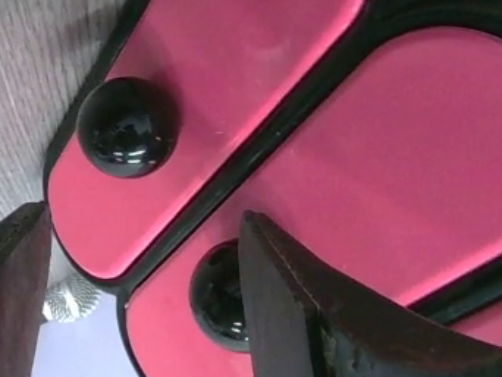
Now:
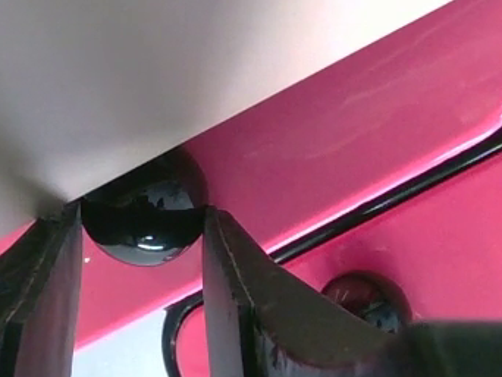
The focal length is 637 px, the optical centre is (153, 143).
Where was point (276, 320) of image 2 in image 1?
on the gripper
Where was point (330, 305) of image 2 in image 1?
on the gripper
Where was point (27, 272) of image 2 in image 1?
on the gripper
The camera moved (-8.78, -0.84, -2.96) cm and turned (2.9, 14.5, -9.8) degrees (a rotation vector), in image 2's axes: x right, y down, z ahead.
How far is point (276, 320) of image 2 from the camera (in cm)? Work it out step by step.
Match in image 1: it moves with the camera, so can't triangulate
Depth ~ 7.9 cm
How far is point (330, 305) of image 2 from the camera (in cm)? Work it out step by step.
Match in image 1: it moves with the camera, so can't triangulate
Depth ~ 8.6 cm
